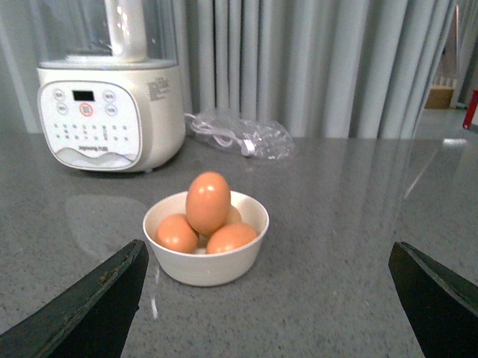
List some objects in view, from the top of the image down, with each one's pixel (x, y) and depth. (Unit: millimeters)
1. white kitchen appliance: [110, 98]; 412 mm
2. clear plastic bag: [225, 130]; 621 mm
3. white power cable: [225, 138]; 618 mm
4. brown egg: [208, 196]; 271 mm
5. brown egg: [234, 215]; 309 mm
6. brown egg: [175, 233]; 276 mm
7. brown egg: [231, 236]; 267 mm
8. white bowl: [192, 269]; 248 mm

